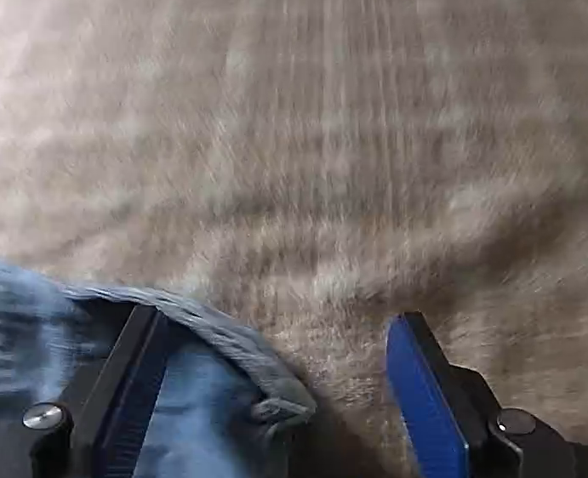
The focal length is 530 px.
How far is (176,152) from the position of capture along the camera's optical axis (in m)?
0.217

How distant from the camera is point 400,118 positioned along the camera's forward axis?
0.695 ft

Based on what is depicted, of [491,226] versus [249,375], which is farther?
[491,226]

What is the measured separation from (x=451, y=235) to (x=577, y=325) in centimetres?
5.7

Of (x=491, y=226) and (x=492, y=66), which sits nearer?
(x=491, y=226)

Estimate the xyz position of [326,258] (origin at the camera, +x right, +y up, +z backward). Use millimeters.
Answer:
(11, -7, -186)

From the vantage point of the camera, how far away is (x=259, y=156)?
0.211m

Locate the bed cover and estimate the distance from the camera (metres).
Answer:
(351,119), 0.214 metres

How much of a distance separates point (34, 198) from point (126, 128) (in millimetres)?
53

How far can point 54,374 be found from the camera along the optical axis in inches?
5.68

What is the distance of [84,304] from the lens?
15.3 centimetres

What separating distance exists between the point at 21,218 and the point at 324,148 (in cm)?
13.4

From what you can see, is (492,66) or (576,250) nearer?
(576,250)

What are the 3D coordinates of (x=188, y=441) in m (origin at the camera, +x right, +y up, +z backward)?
(-0.029, -0.057, -0.139)

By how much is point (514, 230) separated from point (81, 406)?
0.516ft

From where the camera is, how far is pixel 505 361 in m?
0.161

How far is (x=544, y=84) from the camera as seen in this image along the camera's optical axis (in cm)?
21.4

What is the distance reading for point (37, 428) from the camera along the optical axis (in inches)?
2.82
